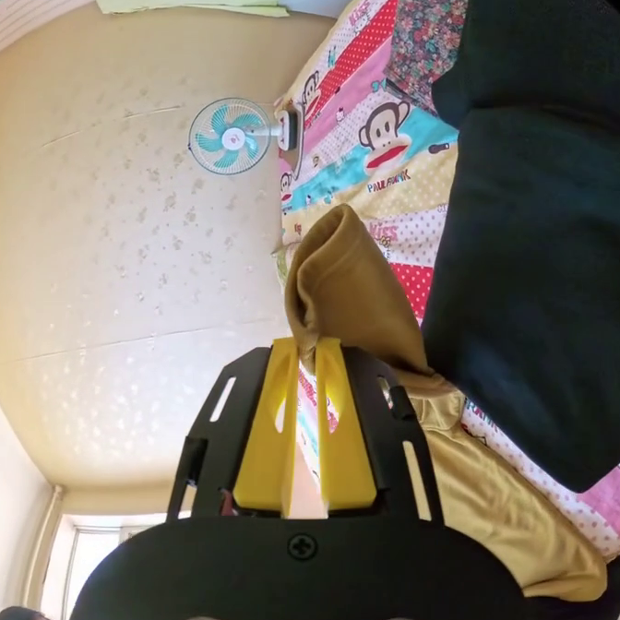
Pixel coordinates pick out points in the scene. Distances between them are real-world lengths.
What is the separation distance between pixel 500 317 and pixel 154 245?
141.1 centimetres

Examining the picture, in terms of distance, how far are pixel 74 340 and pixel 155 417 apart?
0.680 metres

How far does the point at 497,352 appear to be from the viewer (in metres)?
0.241

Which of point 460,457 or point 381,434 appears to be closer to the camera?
point 381,434

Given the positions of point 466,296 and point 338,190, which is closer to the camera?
point 466,296

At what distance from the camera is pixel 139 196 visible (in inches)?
43.59

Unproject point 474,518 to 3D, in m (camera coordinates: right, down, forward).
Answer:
(0.309, 0.361, 0.311)

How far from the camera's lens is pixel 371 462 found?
6.2 centimetres

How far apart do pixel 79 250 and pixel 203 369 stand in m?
0.971

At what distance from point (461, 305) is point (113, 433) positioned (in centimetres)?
192.7

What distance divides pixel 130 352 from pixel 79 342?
323 mm

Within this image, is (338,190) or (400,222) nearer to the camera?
(400,222)

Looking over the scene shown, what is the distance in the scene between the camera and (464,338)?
0.944 feet

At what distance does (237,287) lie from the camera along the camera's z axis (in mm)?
1352

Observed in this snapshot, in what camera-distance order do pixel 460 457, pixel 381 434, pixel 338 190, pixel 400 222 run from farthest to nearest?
pixel 338 190
pixel 400 222
pixel 460 457
pixel 381 434

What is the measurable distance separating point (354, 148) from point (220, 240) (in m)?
0.862

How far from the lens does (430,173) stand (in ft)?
1.397

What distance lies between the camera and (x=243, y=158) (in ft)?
3.448

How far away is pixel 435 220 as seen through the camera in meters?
0.437

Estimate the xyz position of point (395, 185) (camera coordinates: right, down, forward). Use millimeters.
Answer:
(188, -279, 531)

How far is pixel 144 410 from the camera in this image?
4.282 feet

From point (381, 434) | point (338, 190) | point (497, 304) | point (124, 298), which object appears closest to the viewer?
point (381, 434)

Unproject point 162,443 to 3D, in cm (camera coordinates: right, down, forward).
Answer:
(-98.8, 85.8, 139.4)
